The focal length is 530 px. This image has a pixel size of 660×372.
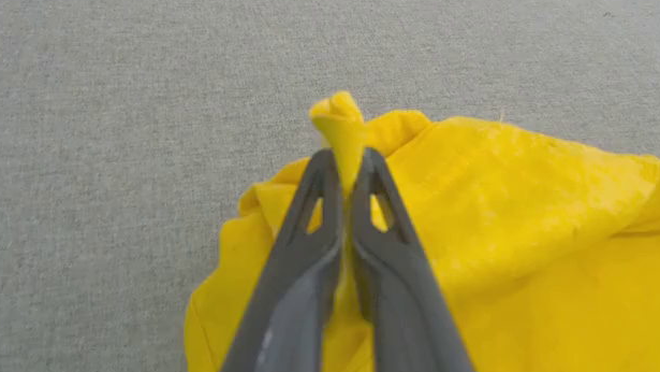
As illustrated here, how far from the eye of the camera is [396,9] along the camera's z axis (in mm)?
301

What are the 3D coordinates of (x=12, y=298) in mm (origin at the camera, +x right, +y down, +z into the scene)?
(-101, 36, 168)

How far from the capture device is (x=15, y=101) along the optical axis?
0.699ft

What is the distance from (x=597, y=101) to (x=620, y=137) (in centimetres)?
2.5

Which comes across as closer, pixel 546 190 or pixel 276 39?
pixel 546 190

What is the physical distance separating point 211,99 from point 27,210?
8.5cm

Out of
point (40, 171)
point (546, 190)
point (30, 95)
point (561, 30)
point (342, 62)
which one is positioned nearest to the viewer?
point (546, 190)

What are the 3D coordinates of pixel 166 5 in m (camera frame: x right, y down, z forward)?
(-0.088, -0.097, 0.271)

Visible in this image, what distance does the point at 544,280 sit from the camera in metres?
0.203

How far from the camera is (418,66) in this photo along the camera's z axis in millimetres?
264

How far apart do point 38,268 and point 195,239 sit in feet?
0.169

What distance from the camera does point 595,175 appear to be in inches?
6.79

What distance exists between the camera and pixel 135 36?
0.822 ft

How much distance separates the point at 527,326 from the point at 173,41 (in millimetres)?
200

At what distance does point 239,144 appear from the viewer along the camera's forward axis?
21.6 centimetres

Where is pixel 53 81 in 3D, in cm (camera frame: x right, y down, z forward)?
(-12.2, -4.6, 22.4)

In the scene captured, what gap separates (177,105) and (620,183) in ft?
0.571

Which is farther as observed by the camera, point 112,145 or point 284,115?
point 284,115

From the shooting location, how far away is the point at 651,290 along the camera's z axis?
208 millimetres

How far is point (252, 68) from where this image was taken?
0.246 metres

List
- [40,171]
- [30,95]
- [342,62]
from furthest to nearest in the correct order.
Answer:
[342,62] → [30,95] → [40,171]

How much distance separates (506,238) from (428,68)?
132mm

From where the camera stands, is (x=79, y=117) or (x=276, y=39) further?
(x=276, y=39)
